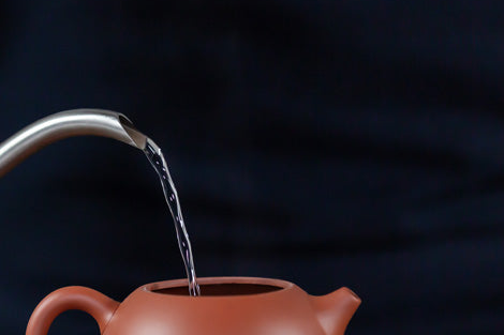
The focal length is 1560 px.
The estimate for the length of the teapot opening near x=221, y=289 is 4.8 centimetres.
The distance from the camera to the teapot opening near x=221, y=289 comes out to 57.3 centimetres.
